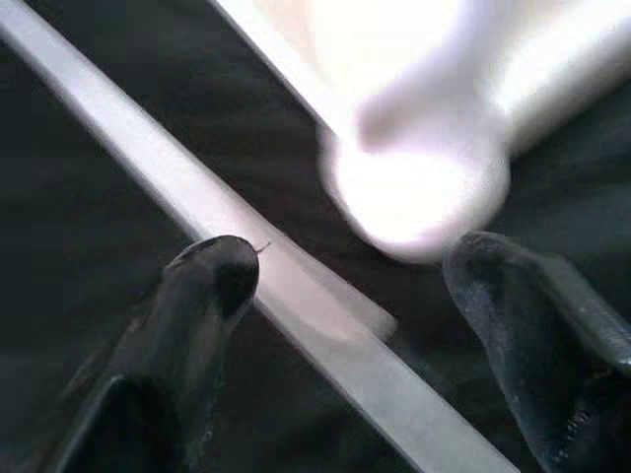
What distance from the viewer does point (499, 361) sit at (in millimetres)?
79

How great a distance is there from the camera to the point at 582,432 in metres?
0.060

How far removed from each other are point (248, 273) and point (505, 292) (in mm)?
57

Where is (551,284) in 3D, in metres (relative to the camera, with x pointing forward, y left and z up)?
(0.067, -0.040, -0.009)

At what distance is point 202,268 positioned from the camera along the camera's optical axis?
0.246 feet

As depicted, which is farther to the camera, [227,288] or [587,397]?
[227,288]

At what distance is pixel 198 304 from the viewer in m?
0.068

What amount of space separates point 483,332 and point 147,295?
0.226 ft

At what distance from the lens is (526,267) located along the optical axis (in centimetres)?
7.1

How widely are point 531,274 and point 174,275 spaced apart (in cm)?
6.4

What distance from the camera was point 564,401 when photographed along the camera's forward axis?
0.207 ft

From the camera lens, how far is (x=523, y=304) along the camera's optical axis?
7.2 cm

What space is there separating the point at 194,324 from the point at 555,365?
60mm

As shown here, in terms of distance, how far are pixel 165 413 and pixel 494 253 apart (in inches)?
2.64

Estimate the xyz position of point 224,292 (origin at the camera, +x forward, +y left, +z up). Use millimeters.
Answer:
(80, 19, -12)

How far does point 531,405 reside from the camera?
70 mm

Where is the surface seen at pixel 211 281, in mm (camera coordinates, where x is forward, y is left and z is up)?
(74, 20, -9)

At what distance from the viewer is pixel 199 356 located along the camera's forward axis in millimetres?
67

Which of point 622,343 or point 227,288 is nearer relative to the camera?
point 622,343
